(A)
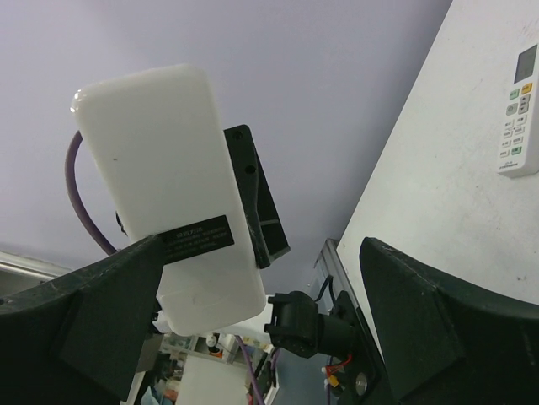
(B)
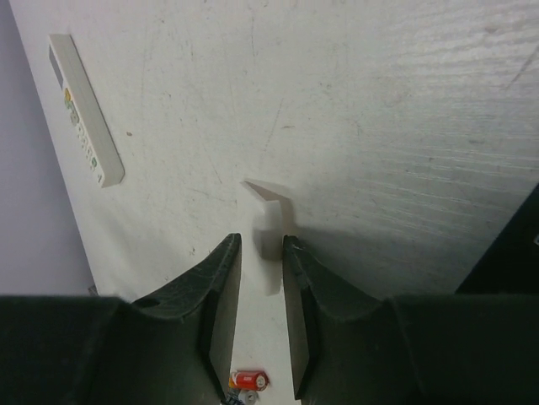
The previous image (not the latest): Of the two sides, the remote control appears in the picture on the right.
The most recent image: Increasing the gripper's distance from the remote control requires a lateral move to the right.
